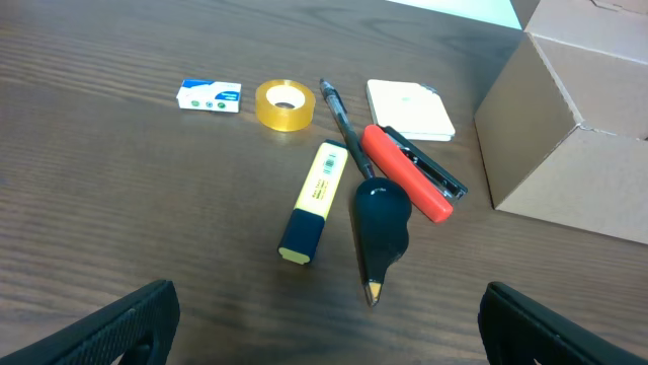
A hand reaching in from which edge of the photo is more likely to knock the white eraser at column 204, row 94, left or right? Left
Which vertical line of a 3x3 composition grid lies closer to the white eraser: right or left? Left
